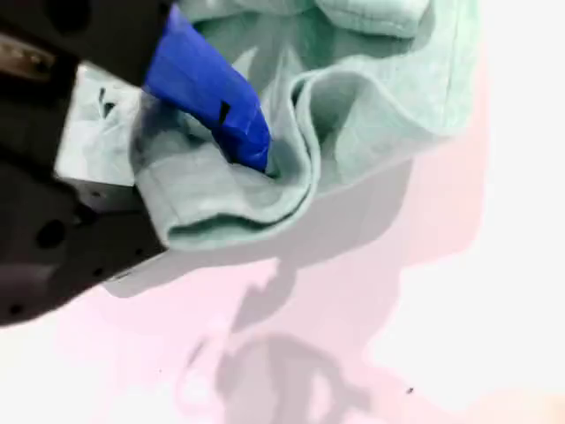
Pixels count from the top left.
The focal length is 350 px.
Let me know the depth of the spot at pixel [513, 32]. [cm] approximately 13.5 cm
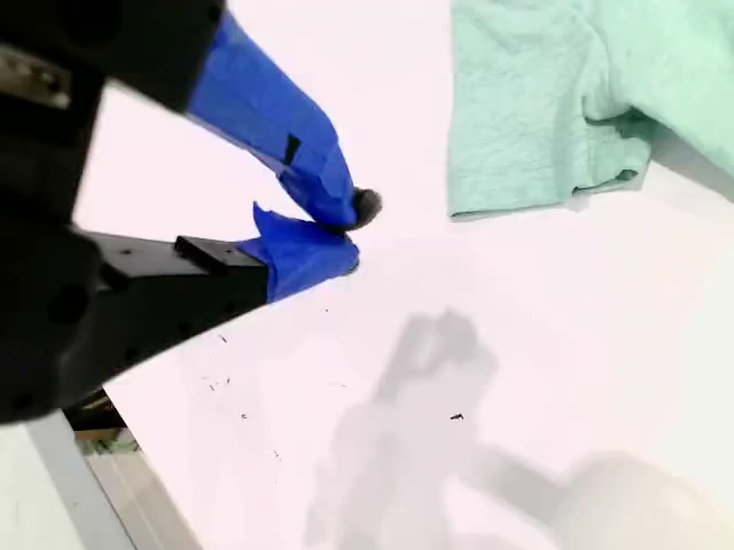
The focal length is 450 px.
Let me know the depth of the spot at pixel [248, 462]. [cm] approximately 20.7 cm
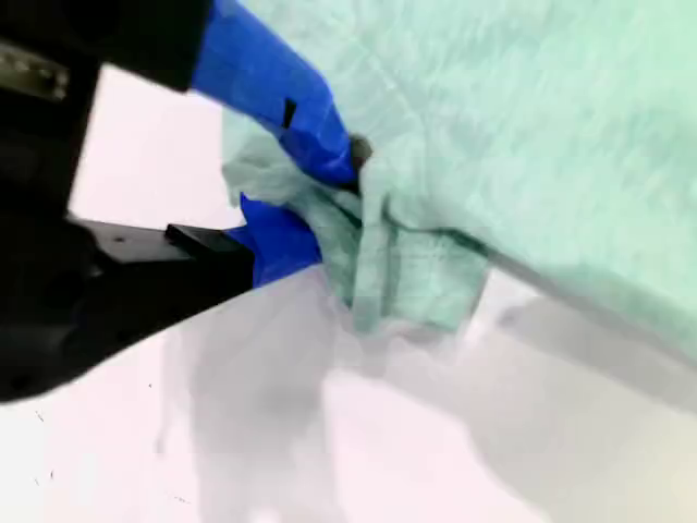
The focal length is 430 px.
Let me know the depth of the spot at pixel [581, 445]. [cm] approximately 8.2 cm
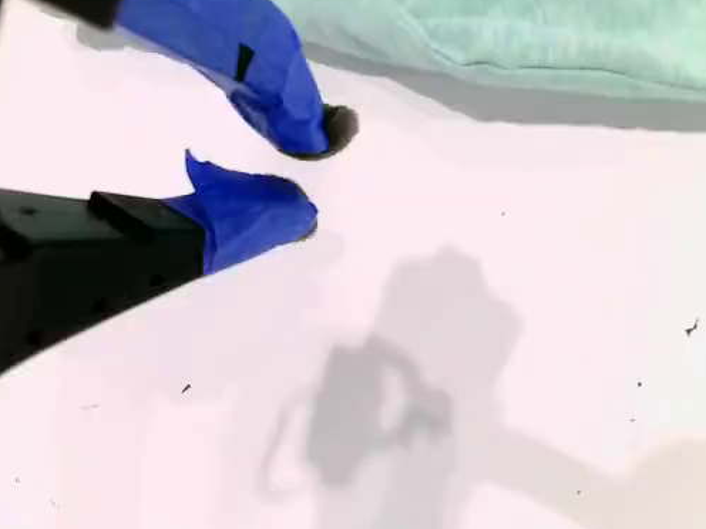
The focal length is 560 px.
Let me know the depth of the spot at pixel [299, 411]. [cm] approximately 19.9 cm
